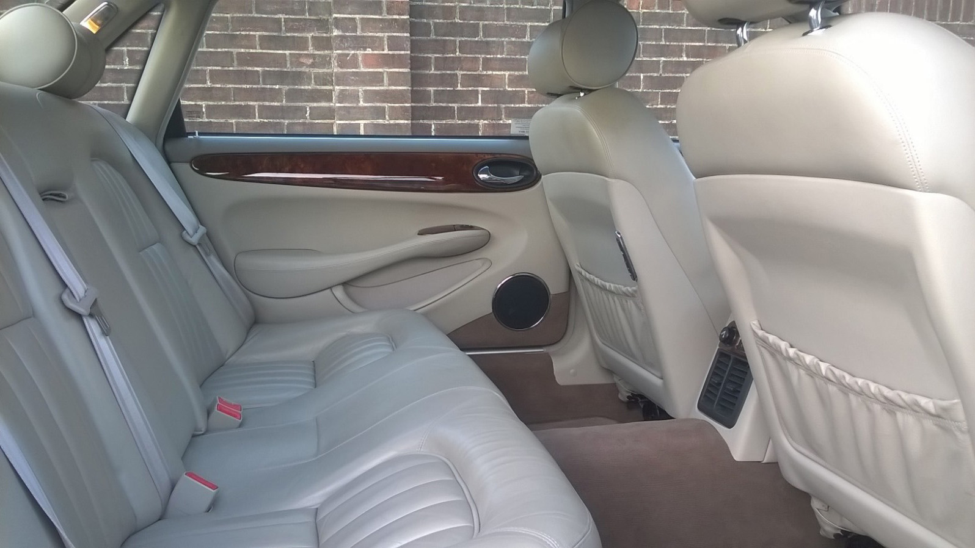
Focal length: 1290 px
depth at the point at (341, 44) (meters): 3.06
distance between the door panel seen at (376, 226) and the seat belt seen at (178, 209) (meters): 0.50
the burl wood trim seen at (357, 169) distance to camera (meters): 3.08
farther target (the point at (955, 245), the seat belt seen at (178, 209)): seat belt seen at (178, 209)
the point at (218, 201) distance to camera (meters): 3.06
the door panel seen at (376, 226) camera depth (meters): 3.11
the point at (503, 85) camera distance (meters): 3.09
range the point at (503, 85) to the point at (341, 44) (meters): 0.39
